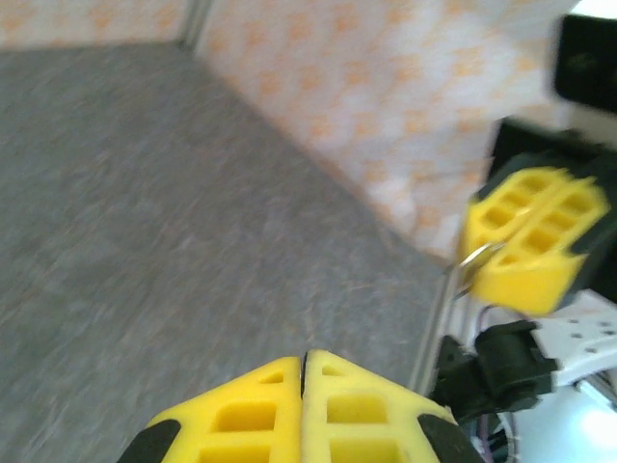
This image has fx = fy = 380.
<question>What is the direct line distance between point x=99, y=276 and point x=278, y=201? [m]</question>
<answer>0.293</answer>
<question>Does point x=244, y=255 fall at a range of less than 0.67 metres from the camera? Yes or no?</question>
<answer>Yes</answer>
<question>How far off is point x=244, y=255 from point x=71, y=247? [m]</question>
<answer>0.194</answer>
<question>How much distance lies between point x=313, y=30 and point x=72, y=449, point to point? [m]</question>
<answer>0.708</answer>
